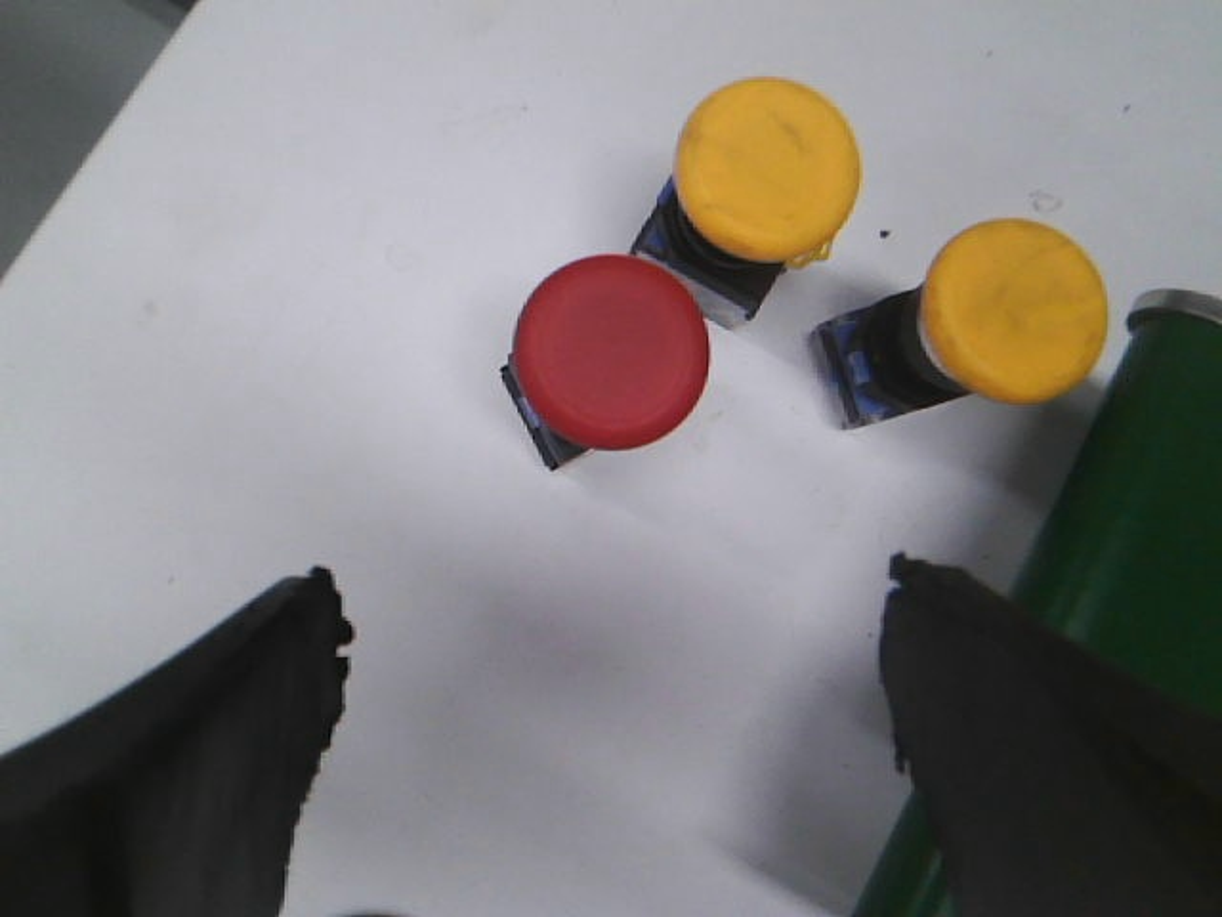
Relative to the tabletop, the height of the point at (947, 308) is 7.4 centimeters.
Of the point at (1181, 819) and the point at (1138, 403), the point at (1181, 819) is higher.
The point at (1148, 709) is 17.4 centimeters above the tabletop.
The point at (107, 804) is 17.6 centimeters above the tabletop.
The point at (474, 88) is 0.0 centimeters above the tabletop.
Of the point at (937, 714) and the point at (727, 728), the point at (937, 714) is higher.
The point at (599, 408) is 7.4 centimeters above the tabletop.
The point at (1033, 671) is 16.6 centimeters above the tabletop.
